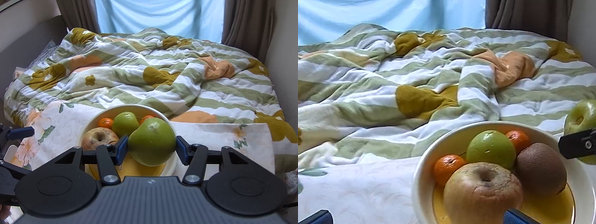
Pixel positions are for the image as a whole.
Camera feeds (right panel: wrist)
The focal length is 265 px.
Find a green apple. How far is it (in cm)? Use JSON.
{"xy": [490, 147], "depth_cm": 26.1}
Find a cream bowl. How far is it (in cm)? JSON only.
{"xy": [593, 191], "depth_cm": 22.7}
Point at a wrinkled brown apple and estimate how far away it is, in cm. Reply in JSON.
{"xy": [484, 198], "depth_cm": 19.9}
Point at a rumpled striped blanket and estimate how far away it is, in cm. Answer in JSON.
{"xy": [347, 102], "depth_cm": 67.9}
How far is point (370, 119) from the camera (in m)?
0.67
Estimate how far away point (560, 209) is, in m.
0.25
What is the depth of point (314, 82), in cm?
77.1
